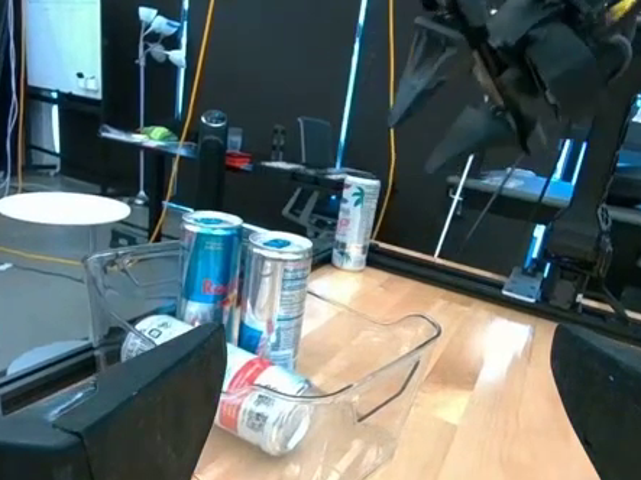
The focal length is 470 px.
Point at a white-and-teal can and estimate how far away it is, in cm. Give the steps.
Pixel: (358, 217)
Opposite edges: (347, 270), (363, 178)
Apparent size = sqrt((363 - 347)^2 + (270 - 178)^2) = 93 px
Physical size: about 14.9 cm
Depth = focal length * physical size / apparent size = 470 * 14.9 / 93 = 75.3 cm
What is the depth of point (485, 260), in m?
1.118
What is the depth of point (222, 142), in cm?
228.1
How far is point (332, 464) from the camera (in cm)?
34.6
